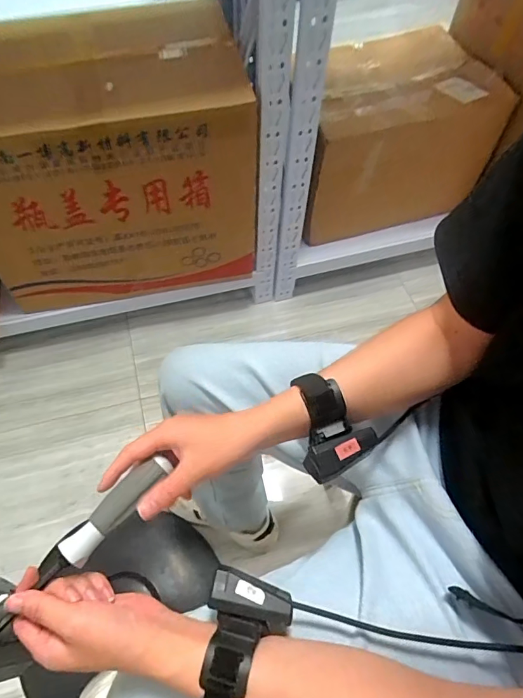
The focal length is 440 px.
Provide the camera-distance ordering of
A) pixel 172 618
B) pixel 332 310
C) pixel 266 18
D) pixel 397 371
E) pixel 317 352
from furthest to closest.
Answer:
pixel 332 310 > pixel 266 18 > pixel 317 352 > pixel 397 371 > pixel 172 618

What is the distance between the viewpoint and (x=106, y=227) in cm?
92.5

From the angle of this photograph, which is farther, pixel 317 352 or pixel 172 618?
pixel 317 352

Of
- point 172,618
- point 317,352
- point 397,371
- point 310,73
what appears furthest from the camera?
point 310,73

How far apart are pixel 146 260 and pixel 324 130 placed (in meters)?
0.467

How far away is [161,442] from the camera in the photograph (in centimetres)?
39.0

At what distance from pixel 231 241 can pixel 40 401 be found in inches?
25.72

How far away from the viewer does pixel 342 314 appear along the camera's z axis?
127.1 cm

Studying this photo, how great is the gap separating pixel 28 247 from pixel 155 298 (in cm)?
32.7

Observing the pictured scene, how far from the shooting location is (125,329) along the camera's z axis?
1.213 metres

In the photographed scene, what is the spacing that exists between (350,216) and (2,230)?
2.579ft

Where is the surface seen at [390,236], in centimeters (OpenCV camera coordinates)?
(34.1, -29.9, 121.6)

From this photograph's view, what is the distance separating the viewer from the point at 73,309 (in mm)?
1115

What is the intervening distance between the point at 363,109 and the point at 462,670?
100.4 cm

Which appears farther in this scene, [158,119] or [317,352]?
[158,119]

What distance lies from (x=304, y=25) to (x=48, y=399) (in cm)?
99.6

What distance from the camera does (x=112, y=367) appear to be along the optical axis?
45.79 inches

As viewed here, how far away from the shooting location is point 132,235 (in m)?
0.951

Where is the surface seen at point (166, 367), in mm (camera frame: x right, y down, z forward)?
(-129, 25, 591)

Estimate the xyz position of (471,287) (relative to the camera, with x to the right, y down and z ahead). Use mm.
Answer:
(184, -54, 405)

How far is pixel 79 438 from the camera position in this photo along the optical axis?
107.7 cm

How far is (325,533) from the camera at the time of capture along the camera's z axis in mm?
983

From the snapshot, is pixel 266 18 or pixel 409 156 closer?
pixel 266 18
